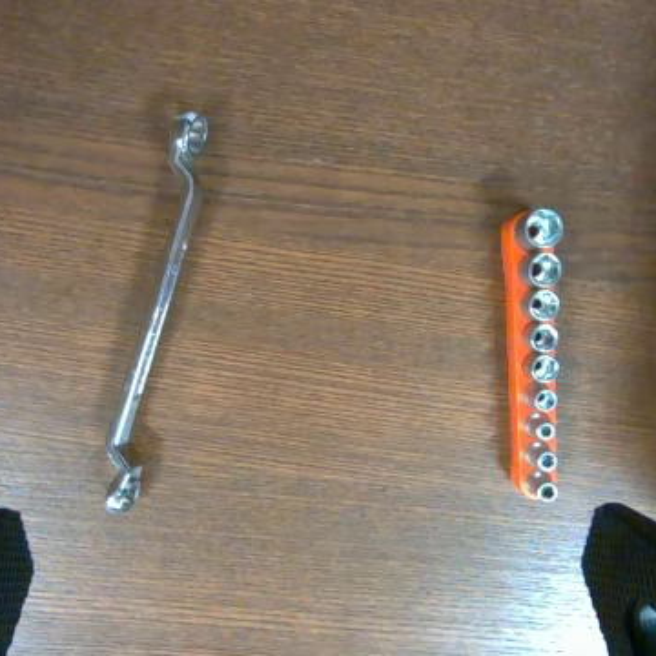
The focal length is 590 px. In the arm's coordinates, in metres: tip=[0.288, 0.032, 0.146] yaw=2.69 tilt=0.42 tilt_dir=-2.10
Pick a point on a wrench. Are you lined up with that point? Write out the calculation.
Wrench: at (190, 139)
Going straight down, the gripper lands at: (294, 394)
Error right in the image ≈ -0.043 m
Error up in the image ≈ 0.103 m
Image right, in the arm's axes = (cos(yaw), sin(yaw)) = (cos(2.69), sin(2.69)) = (-0.900, 0.436)
Image up, in the arm's axes = (-sin(yaw), cos(yaw)) = (-0.436, -0.900)
Move = error right * image right + error up * image up = -0.043 * (-0.900, 0.436) + 0.103 * (-0.436, -0.900) = (-0.006, -0.111) m
Goal = tip + move = (0.288, 0.032) + (-0.006, -0.111) = (0.282, -0.079) m
Length of the move = sqrt((-0.006)^2 + (-0.111)^2) = 0.111 m
Lined up (within 0.02 m)? 0.111 >= 0.02, so no
